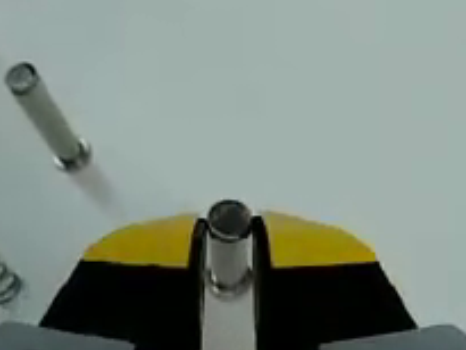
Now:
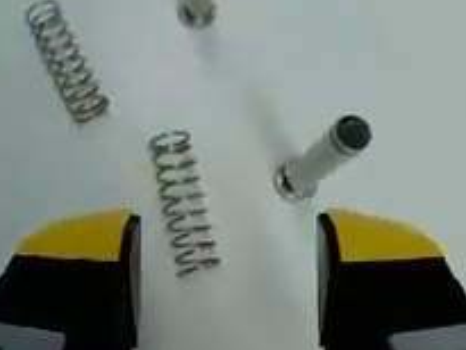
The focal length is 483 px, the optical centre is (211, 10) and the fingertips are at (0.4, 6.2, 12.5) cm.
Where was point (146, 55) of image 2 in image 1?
[41, 217]
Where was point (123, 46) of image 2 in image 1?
[18, 216]
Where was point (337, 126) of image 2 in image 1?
[211, 216]
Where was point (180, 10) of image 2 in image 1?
[58, 158]
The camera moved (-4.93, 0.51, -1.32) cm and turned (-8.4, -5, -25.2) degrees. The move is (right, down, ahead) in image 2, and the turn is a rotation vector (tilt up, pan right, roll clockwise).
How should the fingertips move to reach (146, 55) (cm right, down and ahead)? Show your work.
Same point in image 1: (41, 217)
Lens distortion: too large to triangulate
Estimated depth ≈ 19.8 cm
Right of the camera = (x - centre x) * depth / focal length = (146 - 211) * 19.8 / 483 = -2.7 cm
Down from the camera = (y - centre y) * depth / focal length = (55 - 10) * 19.8 / 483 = 1.8 cm
Offset = (right, down, depth) - fingertips = (-2.7, 1.8, 19.8) - (0.4, 6.2, 12.5) = (-3.1, -4.4, 7.3) cm
Would closing now pinch that exact spot? no
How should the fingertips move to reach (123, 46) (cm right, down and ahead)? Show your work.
Same point in image 1: (18, 216)
Lens distortion: too large to triangulate
Estimated depth ≈ 19.9 cm
Right of the camera = (x - centre x) * depth / focal length = (123 - 211) * 19.9 / 483 = -3.6 cm
Down from the camera = (y - centre y) * depth / focal length = (46 - 10) * 19.9 / 483 = 1.5 cm
Offset = (right, down, depth) - fingertips = (-3.6, 1.5, 19.9) - (0.4, 6.2, 12.5) = (-4.0, -4.7, 7.4) cm
Would closing now pinch that exact spot? no
